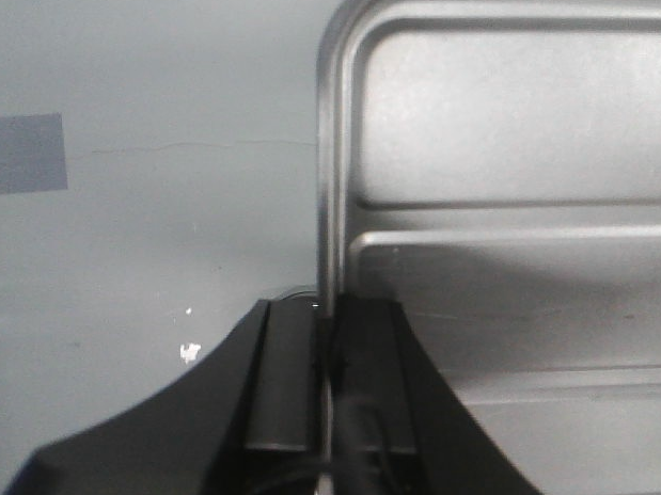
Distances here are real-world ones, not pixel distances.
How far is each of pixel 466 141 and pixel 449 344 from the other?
53 millimetres

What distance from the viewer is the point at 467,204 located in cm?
11.9

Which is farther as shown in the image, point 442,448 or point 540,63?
point 540,63

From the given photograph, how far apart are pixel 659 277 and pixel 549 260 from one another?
26 millimetres

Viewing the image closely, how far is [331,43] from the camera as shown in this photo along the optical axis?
0.10 meters

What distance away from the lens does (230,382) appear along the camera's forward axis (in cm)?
8.3

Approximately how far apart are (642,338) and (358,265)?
0.08m

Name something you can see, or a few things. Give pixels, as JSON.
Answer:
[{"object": "grey floor", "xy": [151, 206]}]

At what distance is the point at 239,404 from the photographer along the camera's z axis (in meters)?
0.08

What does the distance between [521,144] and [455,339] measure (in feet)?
0.17

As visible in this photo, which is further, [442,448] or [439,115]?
[439,115]

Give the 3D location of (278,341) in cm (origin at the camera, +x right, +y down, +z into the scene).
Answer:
(-1.0, 1.7, 9.7)

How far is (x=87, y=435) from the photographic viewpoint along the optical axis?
0.07 m

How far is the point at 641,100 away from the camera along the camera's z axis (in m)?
0.11

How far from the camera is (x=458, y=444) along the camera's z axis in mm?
70

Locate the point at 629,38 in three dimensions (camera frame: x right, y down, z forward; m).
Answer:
(0.062, -0.043, 0.109)

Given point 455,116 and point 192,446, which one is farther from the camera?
point 455,116

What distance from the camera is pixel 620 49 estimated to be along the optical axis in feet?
0.36
